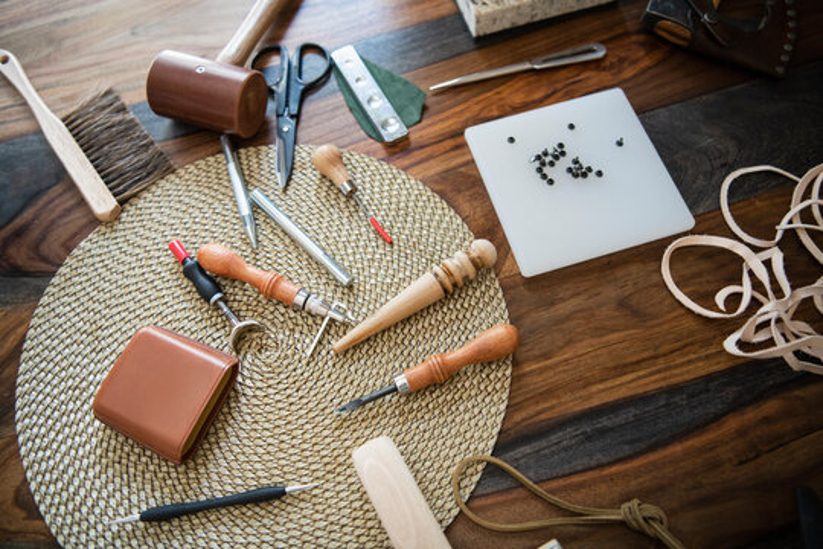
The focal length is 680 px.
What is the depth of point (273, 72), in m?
0.642
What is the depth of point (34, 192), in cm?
60.5
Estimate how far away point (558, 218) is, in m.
0.584
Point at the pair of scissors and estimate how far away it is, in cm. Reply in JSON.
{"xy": [290, 92], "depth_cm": 62.2}
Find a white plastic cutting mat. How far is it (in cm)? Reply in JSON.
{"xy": [581, 199], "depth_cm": 59.2}
